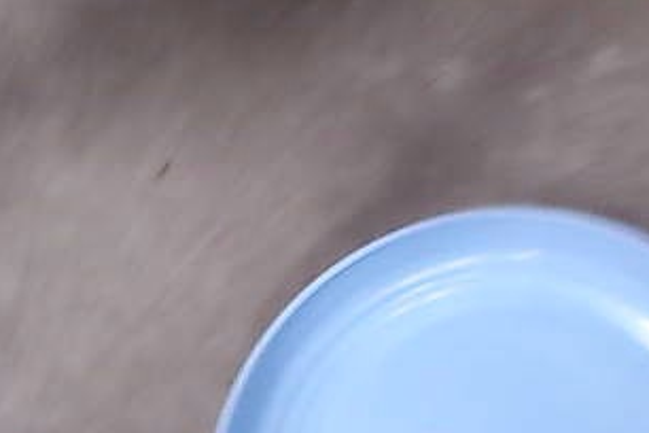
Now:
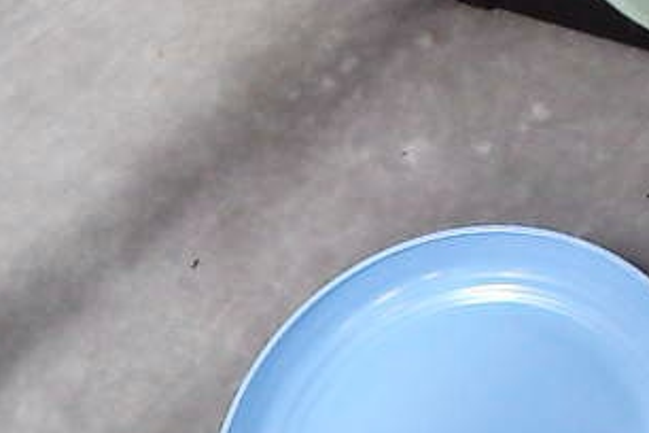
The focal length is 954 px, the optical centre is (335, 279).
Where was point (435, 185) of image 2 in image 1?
[474, 129]
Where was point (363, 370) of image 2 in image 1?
[390, 354]
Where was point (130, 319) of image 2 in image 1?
[77, 228]
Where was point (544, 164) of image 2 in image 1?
[607, 129]
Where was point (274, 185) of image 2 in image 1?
[266, 87]
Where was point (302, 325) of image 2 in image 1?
[324, 295]
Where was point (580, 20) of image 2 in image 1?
out of view
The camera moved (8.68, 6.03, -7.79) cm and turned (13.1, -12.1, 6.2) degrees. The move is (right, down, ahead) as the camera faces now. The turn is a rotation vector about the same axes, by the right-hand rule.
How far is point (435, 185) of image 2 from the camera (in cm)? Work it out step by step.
Match in image 1: (474, 129)
Lens distortion: small
Without the rotation = (474, 129) rotated by (-13.1, 12.1, -6.2) degrees = (681, 321)
Shift in x = 681 - 435 = 246 px
Pixels from centre = 681 - 335 = 346 px
Depth = (focal length * move right - pixels from centre * move ahead) / shift = (954 * 8.68 - 346 * (-7.79)) / 246 = (8280.72 - (-2695.34)) / 246 = 10976.06 / 246 = 44.6 cm
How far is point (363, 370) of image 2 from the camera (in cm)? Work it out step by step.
Match in image 1: (390, 354)
Lens distortion: small
Without the rotation = (390, 354) rotated by (-13.1, 12.1, -6.2) degrees = (627, 571)
Shift in x = 627 - 363 = 264 px
Pixels from centre = 627 - 335 = 292 px
Depth = (focal length * move right - pixels from centre * move ahead) / shift = (954 * 8.68 - 292 * (-7.79)) / 264 = (8280.72 - (-2274.68)) / 264 = 10555.4 / 264 = 40.0 cm
